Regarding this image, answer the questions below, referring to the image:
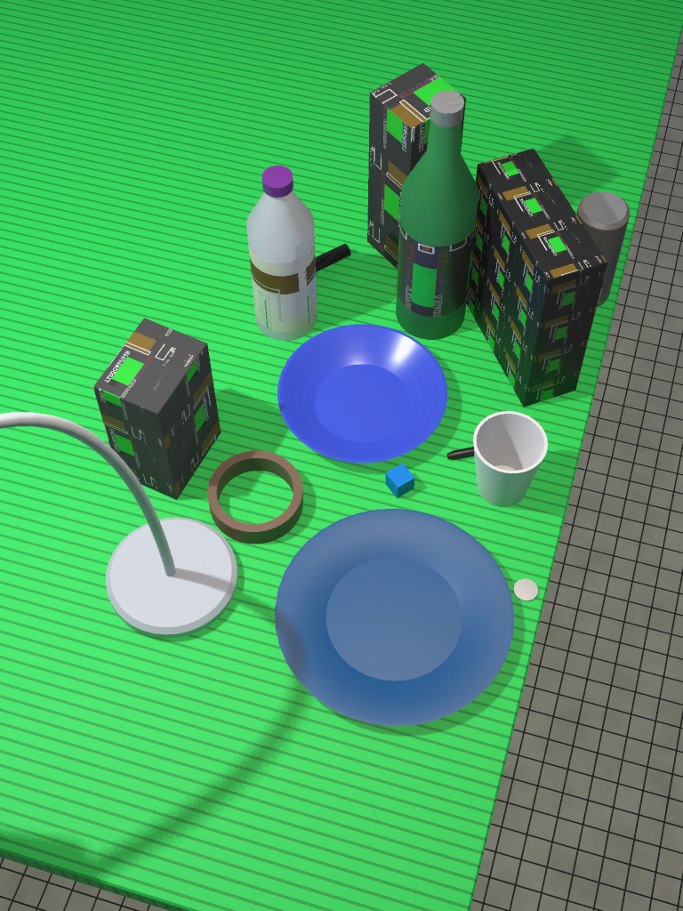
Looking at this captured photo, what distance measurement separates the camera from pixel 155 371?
1.201 metres

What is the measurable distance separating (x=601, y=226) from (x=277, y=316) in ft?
1.136

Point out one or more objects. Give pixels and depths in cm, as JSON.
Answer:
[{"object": "cube", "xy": [399, 480], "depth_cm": 129.0}, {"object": "bottle", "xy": [437, 229], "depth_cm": 126.4}]

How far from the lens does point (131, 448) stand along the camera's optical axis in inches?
49.54

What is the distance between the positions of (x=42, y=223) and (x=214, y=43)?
14.15 inches

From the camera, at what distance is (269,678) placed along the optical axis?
1.200 metres

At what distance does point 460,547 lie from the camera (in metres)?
1.258

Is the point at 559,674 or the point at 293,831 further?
the point at 559,674

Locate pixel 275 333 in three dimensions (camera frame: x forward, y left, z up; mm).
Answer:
(1403, 71, 132)

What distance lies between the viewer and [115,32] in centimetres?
168.3

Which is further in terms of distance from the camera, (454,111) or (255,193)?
(255,193)

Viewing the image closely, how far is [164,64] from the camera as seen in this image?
165.0 centimetres

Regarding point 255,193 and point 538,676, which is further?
point 538,676

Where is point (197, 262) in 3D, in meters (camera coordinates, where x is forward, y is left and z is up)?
(1.472, 0.162, 0.217)

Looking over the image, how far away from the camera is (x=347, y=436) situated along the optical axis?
1.339 meters

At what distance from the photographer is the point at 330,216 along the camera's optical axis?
4.949 ft

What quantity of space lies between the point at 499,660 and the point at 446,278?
0.393 m

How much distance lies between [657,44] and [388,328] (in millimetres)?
594
